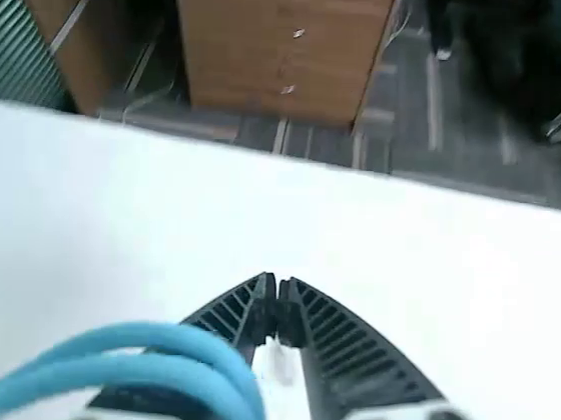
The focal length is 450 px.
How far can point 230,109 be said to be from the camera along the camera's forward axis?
1362mm

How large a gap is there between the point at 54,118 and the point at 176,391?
0.403 m

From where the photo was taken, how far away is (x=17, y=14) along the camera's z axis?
41.07 inches

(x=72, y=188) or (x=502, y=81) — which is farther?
(x=502, y=81)

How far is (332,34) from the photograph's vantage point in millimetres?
1132

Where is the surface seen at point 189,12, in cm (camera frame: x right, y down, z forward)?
(-21.4, -47.0, 109.8)

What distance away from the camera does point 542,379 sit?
33.3cm

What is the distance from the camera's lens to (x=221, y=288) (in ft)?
1.154

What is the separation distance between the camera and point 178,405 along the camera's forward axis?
0.083 meters

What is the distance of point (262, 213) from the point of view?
38.9 cm

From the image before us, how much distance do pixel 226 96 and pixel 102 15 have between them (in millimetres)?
466

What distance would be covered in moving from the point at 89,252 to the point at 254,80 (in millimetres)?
993

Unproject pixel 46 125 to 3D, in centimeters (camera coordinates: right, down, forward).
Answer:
(-20.9, -7.5, 41.7)

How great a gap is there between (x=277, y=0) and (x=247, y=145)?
42.2 cm

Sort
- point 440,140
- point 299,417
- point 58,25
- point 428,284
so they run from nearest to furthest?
point 299,417
point 428,284
point 58,25
point 440,140

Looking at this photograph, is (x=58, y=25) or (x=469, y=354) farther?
(x=58, y=25)

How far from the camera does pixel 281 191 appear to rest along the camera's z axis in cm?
40.2

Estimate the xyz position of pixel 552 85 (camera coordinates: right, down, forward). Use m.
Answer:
(0.910, -0.418, 1.482)

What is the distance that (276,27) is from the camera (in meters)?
1.121

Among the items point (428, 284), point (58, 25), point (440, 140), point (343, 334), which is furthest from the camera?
point (440, 140)

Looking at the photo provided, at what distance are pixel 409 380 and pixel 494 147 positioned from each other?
4.996 feet

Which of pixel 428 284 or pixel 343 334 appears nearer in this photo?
pixel 343 334

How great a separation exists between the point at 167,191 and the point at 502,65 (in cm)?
160.2
